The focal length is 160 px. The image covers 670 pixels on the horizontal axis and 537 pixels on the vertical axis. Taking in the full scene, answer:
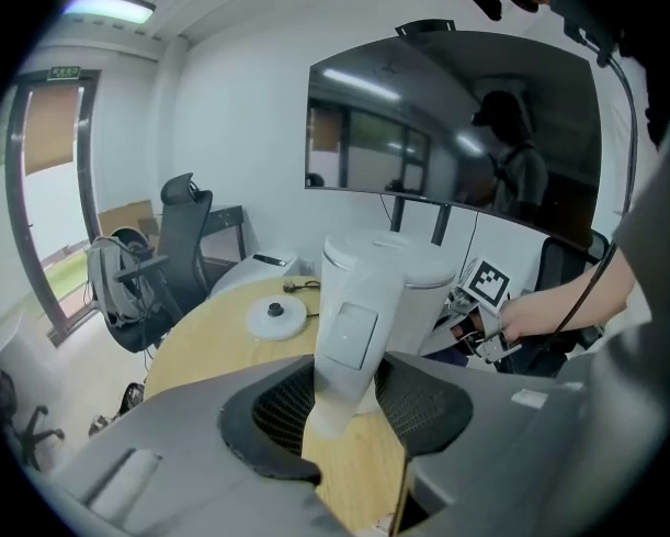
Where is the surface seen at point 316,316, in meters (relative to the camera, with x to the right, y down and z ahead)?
(-0.045, 0.117, 0.391)

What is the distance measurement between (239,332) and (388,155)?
747mm

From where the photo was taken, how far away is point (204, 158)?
103.6 centimetres

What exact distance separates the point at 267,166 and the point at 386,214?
0.886 metres

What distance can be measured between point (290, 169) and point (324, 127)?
42.6 centimetres

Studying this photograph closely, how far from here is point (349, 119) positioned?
0.558 m

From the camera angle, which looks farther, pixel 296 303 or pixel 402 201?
pixel 402 201

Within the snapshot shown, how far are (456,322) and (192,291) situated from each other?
112.2 cm

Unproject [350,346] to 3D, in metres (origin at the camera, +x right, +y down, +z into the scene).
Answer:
(0.009, 0.044, 0.088)

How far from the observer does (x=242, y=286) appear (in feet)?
1.550

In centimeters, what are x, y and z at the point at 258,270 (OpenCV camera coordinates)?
(-49.3, 1.5, 100.6)

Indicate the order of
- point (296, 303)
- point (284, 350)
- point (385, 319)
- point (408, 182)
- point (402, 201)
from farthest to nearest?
point (402, 201), point (408, 182), point (296, 303), point (284, 350), point (385, 319)

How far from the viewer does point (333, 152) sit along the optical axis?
26.14 inches

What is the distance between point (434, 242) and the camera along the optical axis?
0.658 meters

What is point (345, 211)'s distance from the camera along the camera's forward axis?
3.385 ft

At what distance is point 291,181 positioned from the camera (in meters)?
1.018

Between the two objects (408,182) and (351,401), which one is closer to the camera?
(351,401)

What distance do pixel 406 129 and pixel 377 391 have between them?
0.734 m

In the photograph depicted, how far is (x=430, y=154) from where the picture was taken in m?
0.459

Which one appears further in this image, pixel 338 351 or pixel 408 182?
pixel 408 182

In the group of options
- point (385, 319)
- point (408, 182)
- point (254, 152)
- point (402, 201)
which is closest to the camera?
point (385, 319)

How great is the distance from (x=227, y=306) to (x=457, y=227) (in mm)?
1193

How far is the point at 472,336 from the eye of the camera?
7.85 inches
